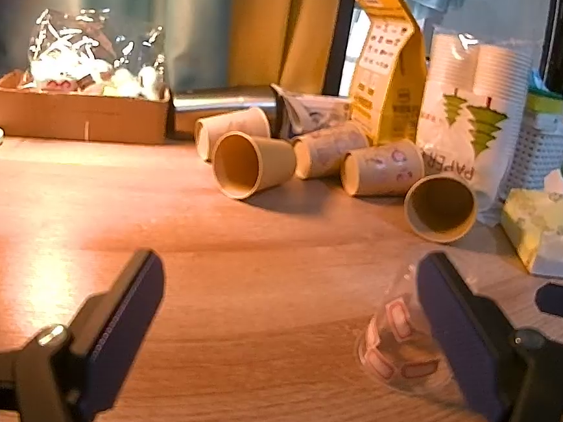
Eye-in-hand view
- For the cup to end up at the yellow paper bag at (388,76), does it shift right or left?
a. left
b. right
- b. right
- Taking the tissue pack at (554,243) as the fixed target, in which direction, right or left, must the cup travel within the frame?
a. left
b. right
- b. right
- Is the cup too wide to fit between gripper fingers that open to 6cm?
a. No
b. Yes
- b. Yes
- Thinking about the tissue pack, would the yellow paper bag at (388,76) need to go farther away from the camera or closer to the camera to end up in the same spot?
a. closer
b. farther
- a. closer
- Which vertical direction in the frame gets the yellow paper bag at (388,76) over to the tissue pack?
a. down
b. up
- a. down
- Which way, up or down in the image, would the yellow paper bag at (388,76) have to slide to end up at the cup?
a. down
b. up
- a. down
